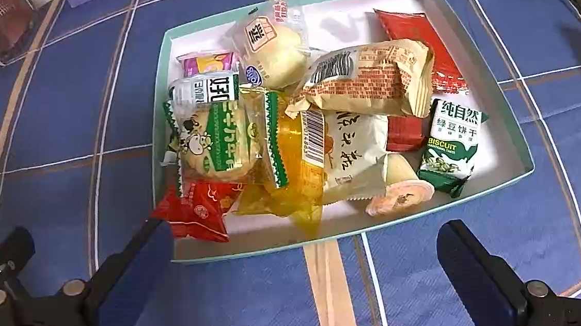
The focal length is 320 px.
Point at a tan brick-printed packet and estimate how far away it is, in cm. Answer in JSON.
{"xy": [370, 79], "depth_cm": 17.8}
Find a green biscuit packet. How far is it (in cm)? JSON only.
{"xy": [452, 146], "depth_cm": 21.7}
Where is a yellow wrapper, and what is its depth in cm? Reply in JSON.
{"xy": [297, 182], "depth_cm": 19.8}
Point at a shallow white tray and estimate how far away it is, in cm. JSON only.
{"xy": [473, 55], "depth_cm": 25.8}
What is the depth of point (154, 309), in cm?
20.6
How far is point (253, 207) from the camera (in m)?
0.200
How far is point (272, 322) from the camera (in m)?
0.198
